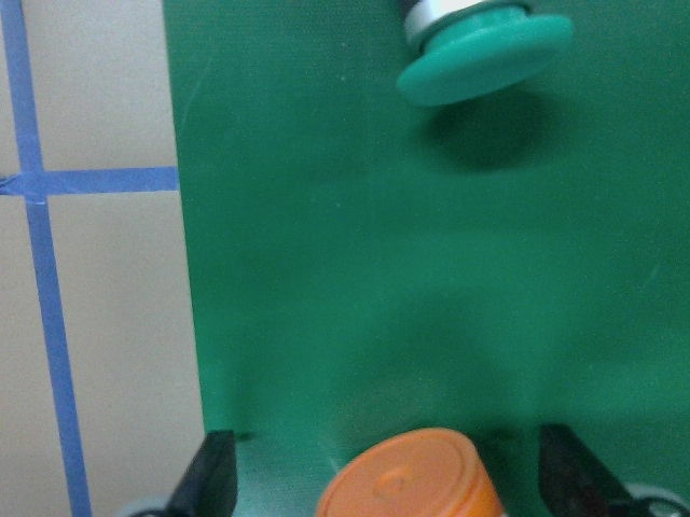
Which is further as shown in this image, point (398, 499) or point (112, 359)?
point (112, 359)

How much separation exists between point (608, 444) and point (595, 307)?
0.042m

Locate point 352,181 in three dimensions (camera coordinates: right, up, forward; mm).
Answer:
(1, 21, 139)

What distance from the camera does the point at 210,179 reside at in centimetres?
14.0

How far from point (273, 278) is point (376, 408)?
1.95 inches

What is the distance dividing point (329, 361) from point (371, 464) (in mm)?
32

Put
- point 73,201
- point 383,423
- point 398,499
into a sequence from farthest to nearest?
1. point 73,201
2. point 383,423
3. point 398,499

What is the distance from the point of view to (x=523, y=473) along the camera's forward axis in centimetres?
15.1

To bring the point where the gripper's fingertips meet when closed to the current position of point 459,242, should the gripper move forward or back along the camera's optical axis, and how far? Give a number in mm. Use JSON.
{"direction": "back", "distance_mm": 20}

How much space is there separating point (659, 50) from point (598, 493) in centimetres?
11.0

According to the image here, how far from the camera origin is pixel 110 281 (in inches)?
8.64

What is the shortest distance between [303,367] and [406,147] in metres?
0.070

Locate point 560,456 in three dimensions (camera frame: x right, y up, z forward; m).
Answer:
(0.055, -0.051, 0.129)

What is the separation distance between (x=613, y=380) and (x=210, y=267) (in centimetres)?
12.0

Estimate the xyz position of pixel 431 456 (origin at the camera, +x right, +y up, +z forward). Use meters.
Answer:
(0.023, -0.055, 0.138)

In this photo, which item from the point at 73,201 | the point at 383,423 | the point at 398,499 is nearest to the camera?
the point at 398,499

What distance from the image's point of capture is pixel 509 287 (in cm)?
14.1

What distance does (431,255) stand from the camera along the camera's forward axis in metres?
0.141

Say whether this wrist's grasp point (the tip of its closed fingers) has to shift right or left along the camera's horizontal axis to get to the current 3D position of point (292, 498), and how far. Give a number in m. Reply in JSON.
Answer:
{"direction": "left", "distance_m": 0.029}

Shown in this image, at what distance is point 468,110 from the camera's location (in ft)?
0.439

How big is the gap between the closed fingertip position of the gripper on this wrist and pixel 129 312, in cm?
12.8

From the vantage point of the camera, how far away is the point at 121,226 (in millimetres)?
215

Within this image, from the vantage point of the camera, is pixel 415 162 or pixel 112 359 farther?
pixel 112 359

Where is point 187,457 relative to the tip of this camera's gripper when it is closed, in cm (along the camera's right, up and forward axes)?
(-8.6, -3.4, 7.1)

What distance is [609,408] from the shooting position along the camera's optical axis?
145mm

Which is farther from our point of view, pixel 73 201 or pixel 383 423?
pixel 73 201

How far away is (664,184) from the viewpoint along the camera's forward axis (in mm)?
134
